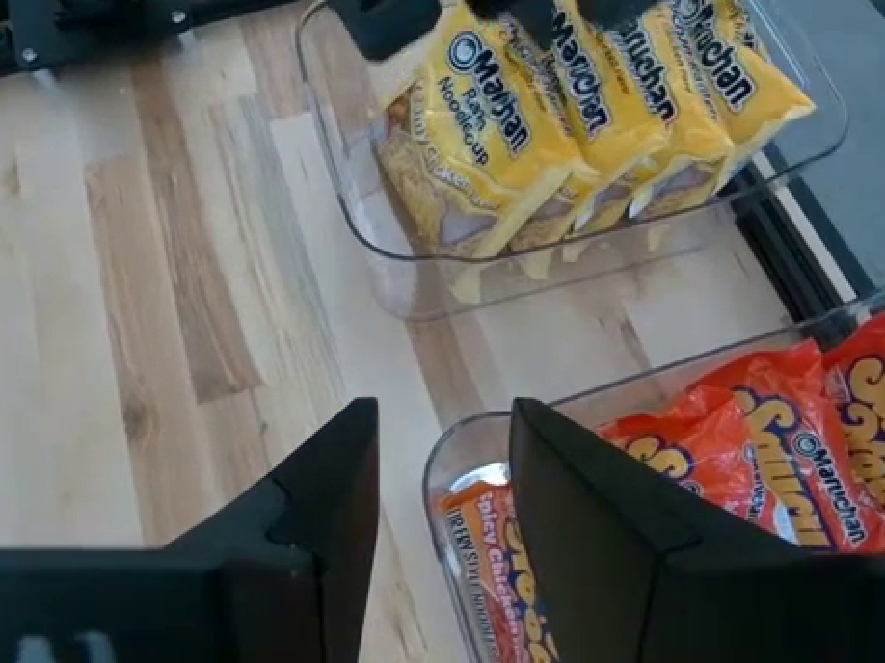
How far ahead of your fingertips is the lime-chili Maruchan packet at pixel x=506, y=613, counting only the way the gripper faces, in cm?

12.0 cm

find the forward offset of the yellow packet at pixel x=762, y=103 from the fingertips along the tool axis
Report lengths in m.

0.246 m

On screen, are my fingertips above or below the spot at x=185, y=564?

above

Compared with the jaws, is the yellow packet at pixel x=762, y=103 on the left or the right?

right

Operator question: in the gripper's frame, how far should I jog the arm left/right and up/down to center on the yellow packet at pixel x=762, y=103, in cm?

right by 18.5 cm; up by 4.9 cm

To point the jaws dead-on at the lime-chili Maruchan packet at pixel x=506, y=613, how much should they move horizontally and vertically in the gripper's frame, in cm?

right by 4.3 cm; down by 16.7 cm

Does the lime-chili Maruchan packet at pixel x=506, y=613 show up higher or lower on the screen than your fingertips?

lower

